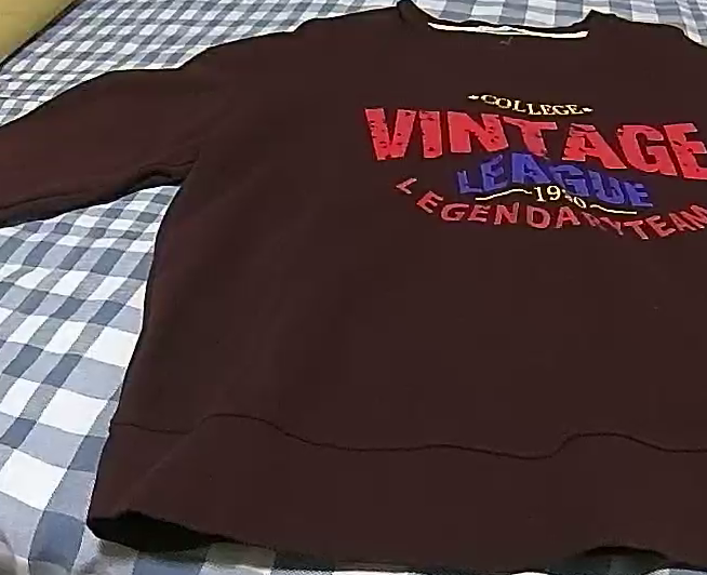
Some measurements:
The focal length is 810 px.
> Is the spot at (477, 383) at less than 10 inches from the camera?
No.
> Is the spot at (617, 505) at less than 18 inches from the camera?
Yes.
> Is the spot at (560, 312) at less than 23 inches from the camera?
Yes.
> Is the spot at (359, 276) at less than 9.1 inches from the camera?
No.
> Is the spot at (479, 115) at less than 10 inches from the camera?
No.
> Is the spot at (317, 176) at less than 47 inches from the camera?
Yes.
